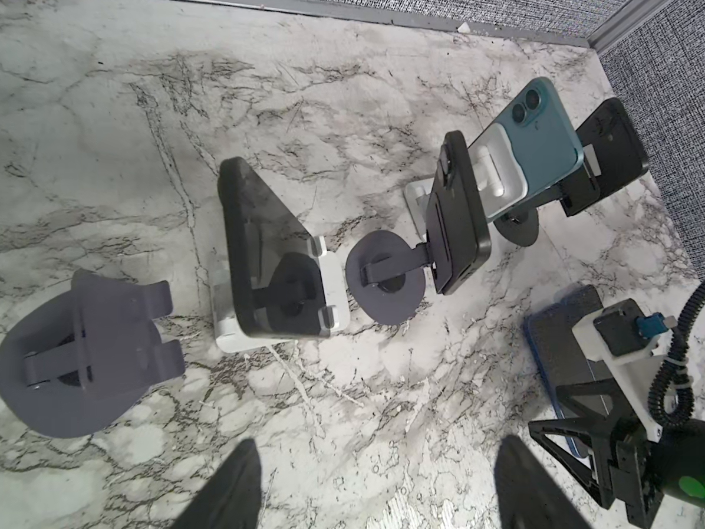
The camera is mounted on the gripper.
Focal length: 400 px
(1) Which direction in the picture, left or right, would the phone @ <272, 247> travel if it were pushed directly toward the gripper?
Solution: right
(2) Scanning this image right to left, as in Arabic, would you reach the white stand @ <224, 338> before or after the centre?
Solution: after
